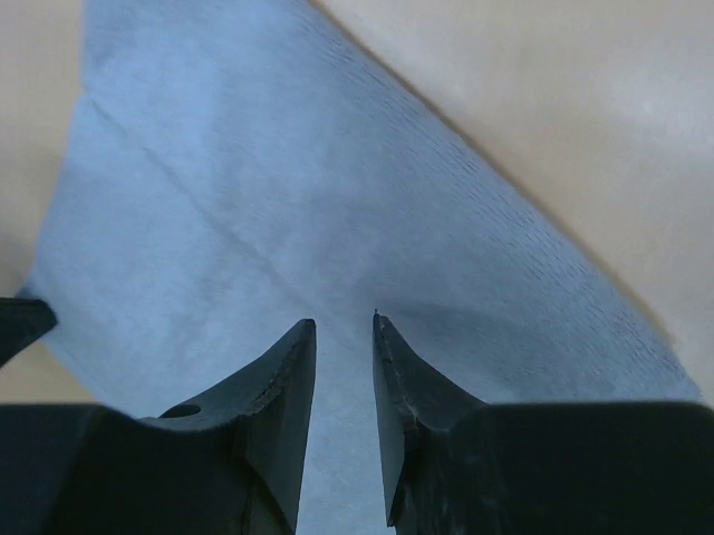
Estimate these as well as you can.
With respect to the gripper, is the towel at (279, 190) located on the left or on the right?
Left, judging by the image.
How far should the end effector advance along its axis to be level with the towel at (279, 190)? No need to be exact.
It's 54 mm.
